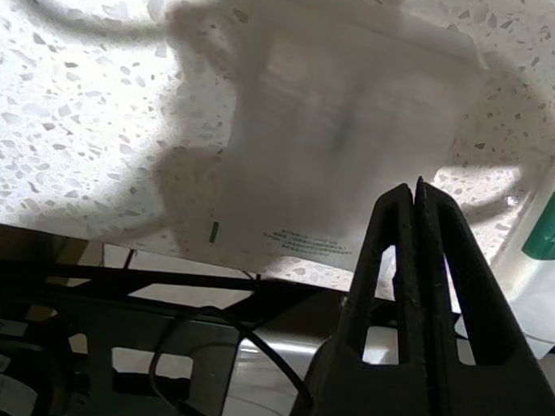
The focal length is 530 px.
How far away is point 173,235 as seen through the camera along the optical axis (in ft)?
0.667

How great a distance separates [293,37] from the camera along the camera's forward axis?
0.148m

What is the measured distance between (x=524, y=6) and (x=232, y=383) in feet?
1.047

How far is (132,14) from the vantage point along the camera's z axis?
0.493ft

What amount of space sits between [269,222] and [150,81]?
5.8cm

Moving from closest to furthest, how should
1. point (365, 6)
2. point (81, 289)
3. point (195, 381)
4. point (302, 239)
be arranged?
point (365, 6) < point (302, 239) < point (81, 289) < point (195, 381)

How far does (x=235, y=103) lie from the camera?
0.164 meters

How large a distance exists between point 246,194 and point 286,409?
27.1 cm

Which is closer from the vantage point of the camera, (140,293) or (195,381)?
(140,293)

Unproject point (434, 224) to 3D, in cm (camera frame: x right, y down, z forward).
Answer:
(3.5, 0.4, 11.4)

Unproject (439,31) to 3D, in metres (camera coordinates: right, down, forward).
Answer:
(0.045, -0.049, 0.142)

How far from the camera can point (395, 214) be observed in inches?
4.87

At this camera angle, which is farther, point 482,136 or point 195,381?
point 195,381

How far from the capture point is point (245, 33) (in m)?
0.150

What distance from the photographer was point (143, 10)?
0.490ft

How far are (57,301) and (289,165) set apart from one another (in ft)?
0.782

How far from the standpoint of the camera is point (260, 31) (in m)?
0.149

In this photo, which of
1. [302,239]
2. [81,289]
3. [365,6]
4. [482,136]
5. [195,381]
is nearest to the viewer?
[365,6]

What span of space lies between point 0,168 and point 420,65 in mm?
140

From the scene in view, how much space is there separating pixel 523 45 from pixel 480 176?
0.154ft

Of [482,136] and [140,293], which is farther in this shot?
[140,293]

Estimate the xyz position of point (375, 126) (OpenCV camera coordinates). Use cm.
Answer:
(3.0, -2.5, 16.1)

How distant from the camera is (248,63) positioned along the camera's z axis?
0.155m
